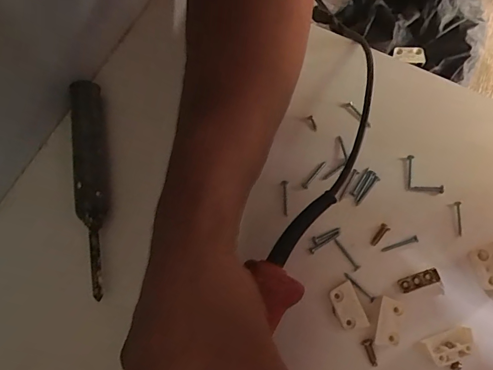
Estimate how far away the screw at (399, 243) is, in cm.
31.1
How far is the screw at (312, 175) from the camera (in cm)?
33.0
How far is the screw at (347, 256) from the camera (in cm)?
31.0
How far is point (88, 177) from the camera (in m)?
0.30
